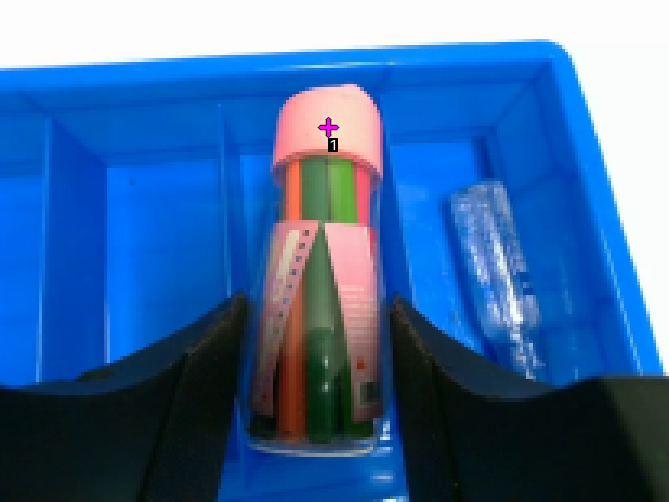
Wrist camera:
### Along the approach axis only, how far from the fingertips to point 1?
0.043 m

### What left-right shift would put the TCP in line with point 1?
0.004 m to the right

